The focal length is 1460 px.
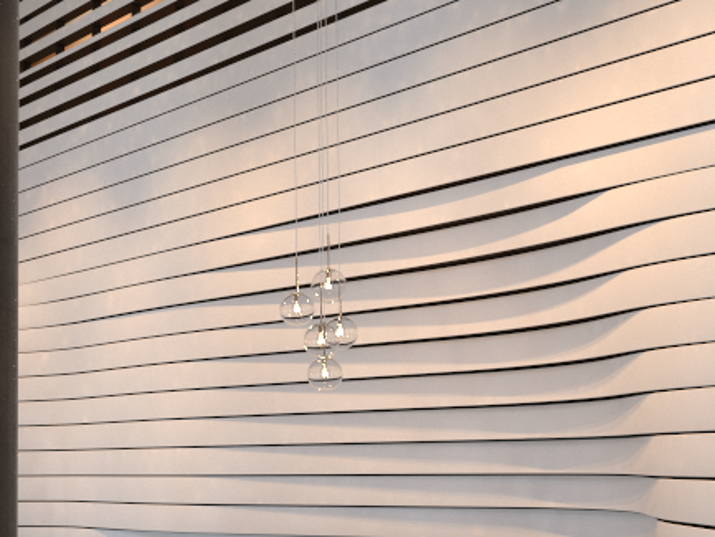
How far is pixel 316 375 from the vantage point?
685cm

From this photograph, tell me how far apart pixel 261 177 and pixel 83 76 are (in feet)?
8.93

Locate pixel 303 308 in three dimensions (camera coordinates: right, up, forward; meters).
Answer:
(-0.26, -0.19, 6.97)

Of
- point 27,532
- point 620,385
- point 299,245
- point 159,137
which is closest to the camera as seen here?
point 620,385

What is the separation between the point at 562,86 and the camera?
664 centimetres

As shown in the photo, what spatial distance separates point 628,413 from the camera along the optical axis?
652 centimetres

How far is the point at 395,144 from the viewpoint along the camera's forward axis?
7576 mm

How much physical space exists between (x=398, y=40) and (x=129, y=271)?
2984mm

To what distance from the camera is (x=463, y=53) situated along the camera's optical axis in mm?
7203

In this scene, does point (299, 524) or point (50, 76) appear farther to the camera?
point (50, 76)

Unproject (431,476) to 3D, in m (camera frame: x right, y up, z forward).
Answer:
(0.41, -1.15, 8.02)

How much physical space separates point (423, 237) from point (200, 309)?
6.72 feet

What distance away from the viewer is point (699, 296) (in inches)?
234

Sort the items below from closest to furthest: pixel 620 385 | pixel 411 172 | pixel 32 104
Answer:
pixel 620 385 < pixel 411 172 < pixel 32 104

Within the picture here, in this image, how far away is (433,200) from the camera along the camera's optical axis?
24.3ft

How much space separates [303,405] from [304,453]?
293 millimetres

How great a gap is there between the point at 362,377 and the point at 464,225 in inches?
49.5

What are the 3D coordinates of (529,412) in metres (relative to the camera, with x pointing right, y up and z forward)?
(0.88, -0.74, 7.47)

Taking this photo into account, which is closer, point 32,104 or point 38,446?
point 38,446

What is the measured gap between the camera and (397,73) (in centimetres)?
760

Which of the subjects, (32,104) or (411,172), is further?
(32,104)

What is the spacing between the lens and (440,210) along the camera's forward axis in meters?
7.35

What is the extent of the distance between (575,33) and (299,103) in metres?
2.10
